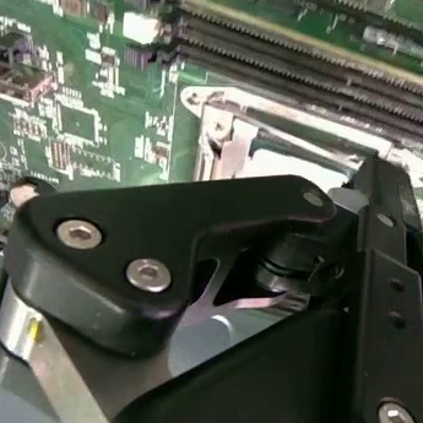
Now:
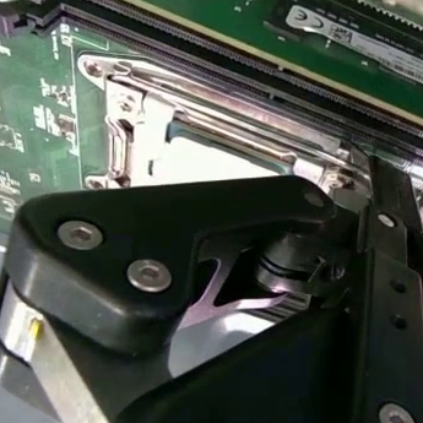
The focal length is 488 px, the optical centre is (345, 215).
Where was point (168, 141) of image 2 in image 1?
[250, 156]
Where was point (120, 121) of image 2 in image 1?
[210, 143]
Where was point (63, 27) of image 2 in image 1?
[173, 66]
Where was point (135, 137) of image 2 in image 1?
[222, 156]
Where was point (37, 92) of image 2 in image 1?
[141, 125]
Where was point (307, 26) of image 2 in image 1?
[377, 40]
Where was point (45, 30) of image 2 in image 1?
[168, 64]
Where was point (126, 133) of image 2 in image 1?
[215, 153]
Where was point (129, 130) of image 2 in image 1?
[217, 151]
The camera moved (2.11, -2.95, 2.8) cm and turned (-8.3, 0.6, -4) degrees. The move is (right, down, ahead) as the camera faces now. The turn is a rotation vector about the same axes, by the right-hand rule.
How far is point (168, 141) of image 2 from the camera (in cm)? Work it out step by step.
In image 1: (250, 156)
Lens distortion: small
Without the rotation = (250, 156) rotated by (8.3, -0.6, 4) degrees = (249, 75)
Parallax in x = 249 − 168 = 81 px
Pixels from centre = 249 − 345 = -96 px
Depth = (focal length × move right − pixels from centre × move ahead) / parallax = (488 × 2.11 − (-96) × 2.8) / 81 = (1029.68 − (-268.8)) / 81 = 1298.48 / 81 = 16.0 cm
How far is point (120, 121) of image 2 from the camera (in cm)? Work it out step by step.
In image 1: (210, 143)
Lens distortion: small
Without the rotation = (210, 143) rotated by (8.3, -0.6, 4) degrees = (208, 58)
Parallax in x = 208 − 120 = 88 px
Pixels from centre = 208 − 345 = -137 px
Depth = (focal length × move right − pixels from centre × move ahead) / parallax = (488 × 2.11 − (-137) × 2.8) / 88 = (1029.68 − (-383.6)) / 88 = 1413.28 / 88 = 16.1 cm
